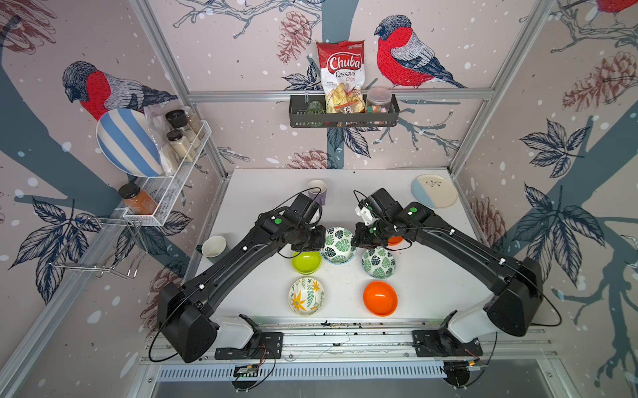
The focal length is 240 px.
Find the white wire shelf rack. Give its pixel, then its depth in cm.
(161, 188), 75.7 cm
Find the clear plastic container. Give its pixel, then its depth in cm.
(378, 98), 83.0 cm
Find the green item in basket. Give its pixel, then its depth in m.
(311, 109), 0.934 m
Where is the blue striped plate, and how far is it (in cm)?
(126, 136), 68.0 cm
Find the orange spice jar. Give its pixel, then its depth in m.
(135, 201), 0.619 m
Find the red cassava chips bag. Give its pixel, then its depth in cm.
(342, 64), 80.4 cm
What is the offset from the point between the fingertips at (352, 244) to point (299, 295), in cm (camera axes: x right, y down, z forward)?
-17.6, 19.1, 6.3
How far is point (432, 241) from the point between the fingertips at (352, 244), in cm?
29.9
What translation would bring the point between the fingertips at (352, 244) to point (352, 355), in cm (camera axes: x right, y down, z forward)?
-0.3, 33.0, -3.7
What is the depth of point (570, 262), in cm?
68.5
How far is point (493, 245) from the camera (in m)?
0.991
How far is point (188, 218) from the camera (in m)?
0.991
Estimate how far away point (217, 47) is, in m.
0.839
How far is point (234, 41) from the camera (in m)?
0.820
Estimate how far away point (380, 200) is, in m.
0.605
